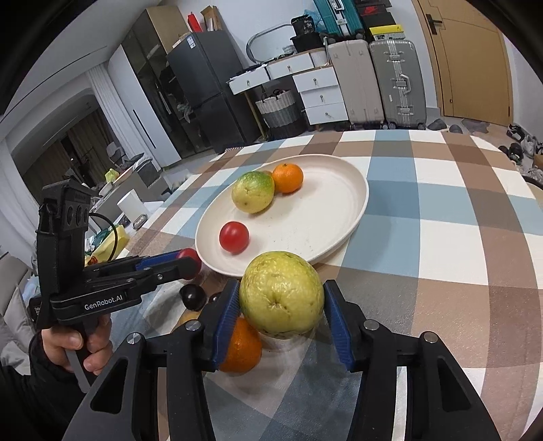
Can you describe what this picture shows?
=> A black gripper holds a round yellow-green fruit above a table with a white bowl and other fruit, in a room with suitcases, drawers and a dark fridge in the background.
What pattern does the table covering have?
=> It has a checkered pattern of blue, brown and white blocks.
Estimate the true distance between point (170, 161) and point (368, 135). No need to be exact.
=> A straight line from point (170, 161) to point (368, 135) would be 2.93 meters long.
Distance between the guava at (281, 299) and the orange at (243, 349) please
No need to be exact.
=> The real-world distance between the guava at (281, 299) and the orange at (243, 349) is approximately 0.05 meters.
Tell me if point (368, 135) is farther away than the guava at (281, 299). Answer yes or no.
=> yes
6 meters — is point (170, 161) closer than that to the camera? Answer yes or no.
=> yes
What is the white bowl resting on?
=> A checkered tablecloth
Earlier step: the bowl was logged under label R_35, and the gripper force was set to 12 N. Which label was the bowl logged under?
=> The bowl was logged under label R_35.
